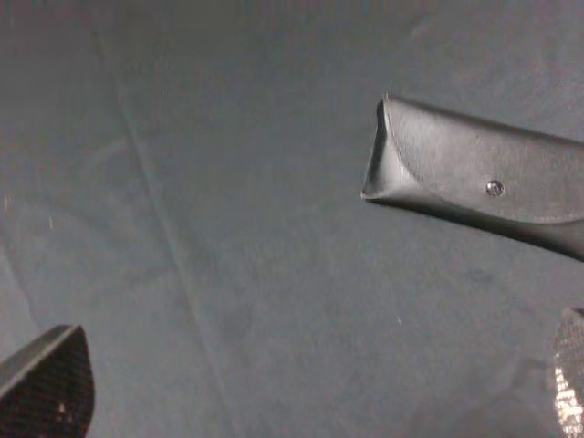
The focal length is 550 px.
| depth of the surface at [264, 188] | 40.9 centimeters. |
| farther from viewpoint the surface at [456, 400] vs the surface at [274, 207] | The surface at [274, 207]. |
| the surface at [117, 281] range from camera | 39.8 centimeters. |
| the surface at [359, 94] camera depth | 42.6 centimeters. |
